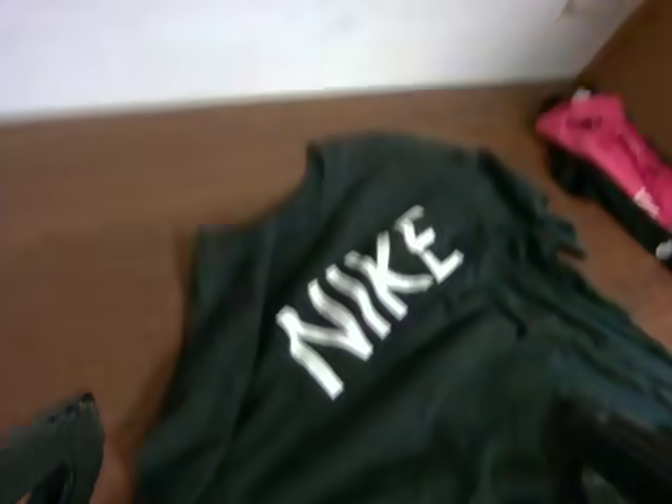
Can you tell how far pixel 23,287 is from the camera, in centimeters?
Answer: Depth: 33.4 centimeters.
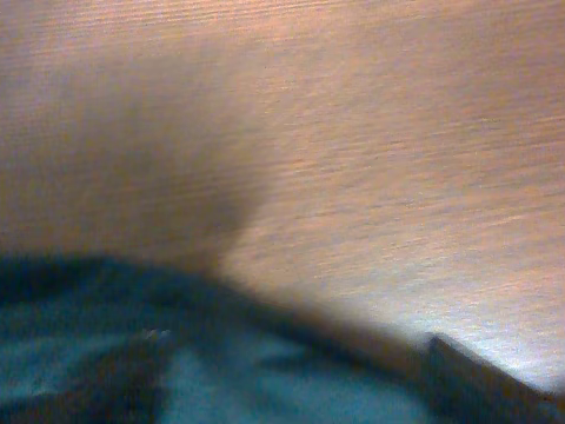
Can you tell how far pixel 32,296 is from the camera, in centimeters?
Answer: Depth: 15.9 centimeters.
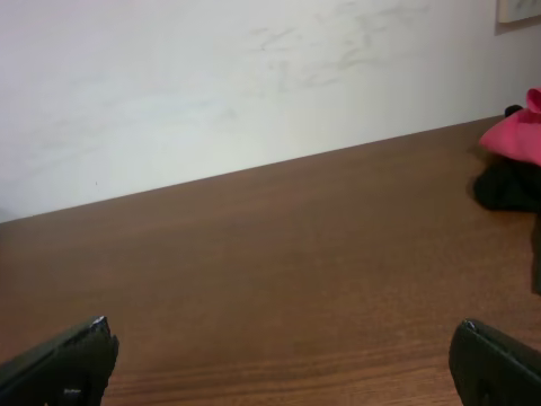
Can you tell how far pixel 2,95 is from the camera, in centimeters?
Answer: Depth: 57.8 centimeters.
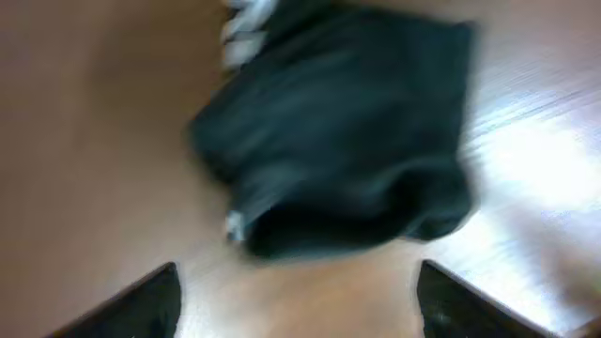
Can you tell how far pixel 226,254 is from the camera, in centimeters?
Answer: Depth: 28.3 centimeters.
